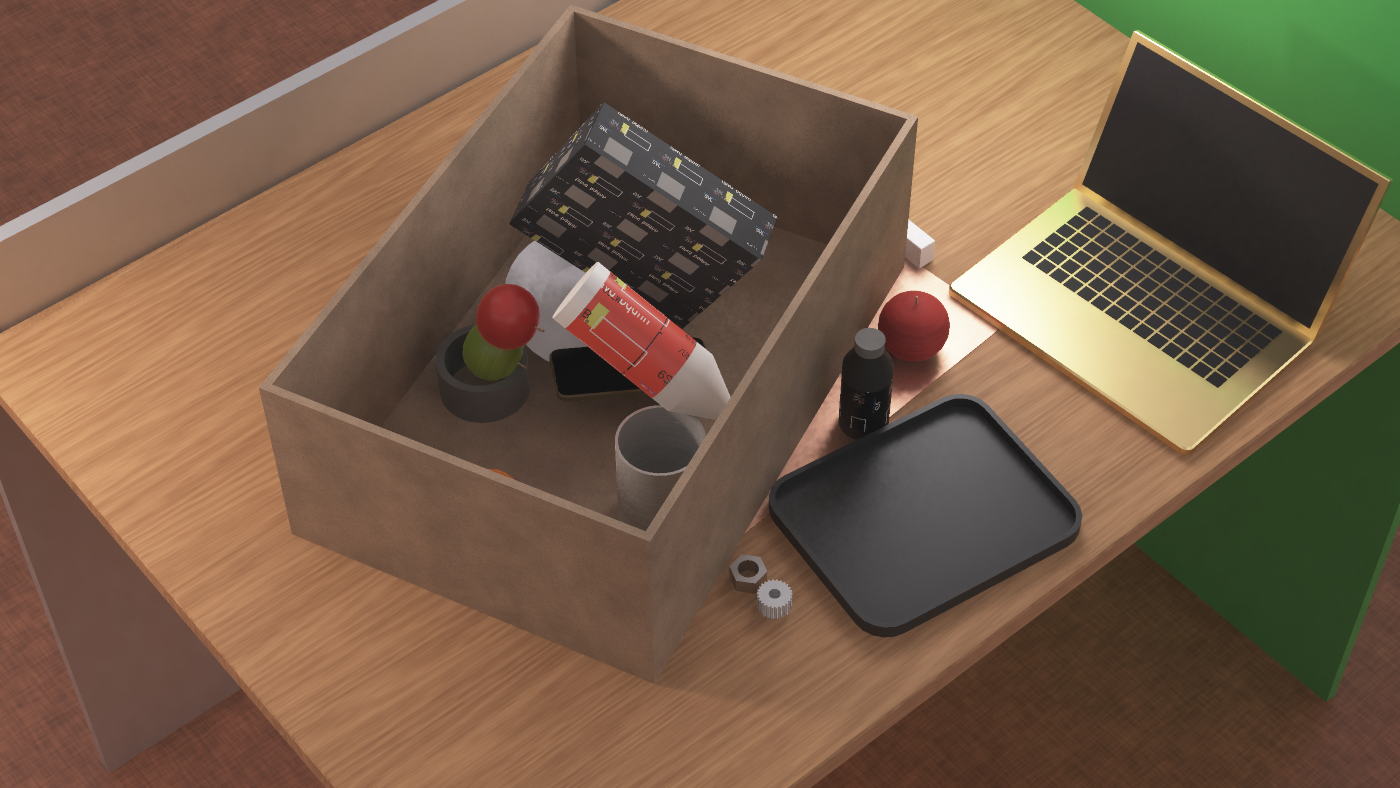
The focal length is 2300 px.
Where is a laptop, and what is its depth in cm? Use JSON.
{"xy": [1182, 250], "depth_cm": 248.9}
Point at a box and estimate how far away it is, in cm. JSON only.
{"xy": [644, 216], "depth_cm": 226.9}
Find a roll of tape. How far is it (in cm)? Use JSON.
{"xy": [478, 397], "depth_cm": 232.2}
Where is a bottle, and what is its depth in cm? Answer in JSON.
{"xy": [866, 385], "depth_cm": 227.5}
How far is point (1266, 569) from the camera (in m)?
3.07
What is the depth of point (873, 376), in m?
2.27
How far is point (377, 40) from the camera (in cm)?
257.4
